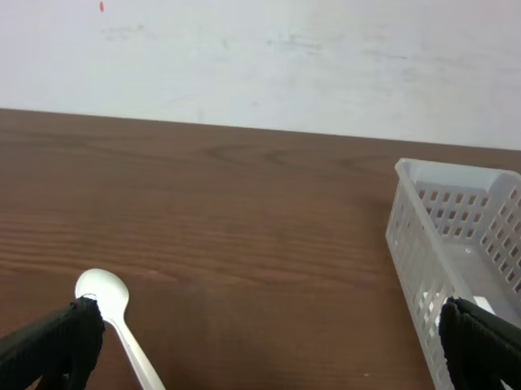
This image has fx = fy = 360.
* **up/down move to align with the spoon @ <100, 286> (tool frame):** down: 13.2 centimeters
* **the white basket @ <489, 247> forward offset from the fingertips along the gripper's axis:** 24.0 centimeters
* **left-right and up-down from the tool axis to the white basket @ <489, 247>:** right: 23.0 centimeters, down: 14.6 centimeters
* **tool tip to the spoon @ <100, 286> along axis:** 16.4 centimeters
